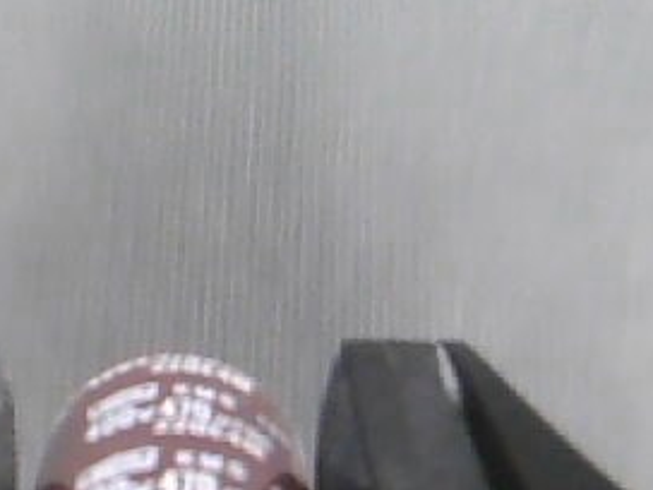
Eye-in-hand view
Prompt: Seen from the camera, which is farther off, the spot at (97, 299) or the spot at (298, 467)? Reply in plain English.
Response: As for the spot at (97, 299) and the spot at (298, 467), the farther away is the spot at (97, 299).

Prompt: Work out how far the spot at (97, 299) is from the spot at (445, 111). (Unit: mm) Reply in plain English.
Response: A string stretched from the spot at (97, 299) to the spot at (445, 111) would measure 93 millimeters.

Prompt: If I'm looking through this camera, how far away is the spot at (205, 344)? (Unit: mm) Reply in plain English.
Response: The spot at (205, 344) is at a depth of 259 millimeters.

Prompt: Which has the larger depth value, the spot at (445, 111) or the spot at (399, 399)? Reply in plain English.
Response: Out of the spot at (445, 111) and the spot at (399, 399), the one further from the camera is the spot at (445, 111).

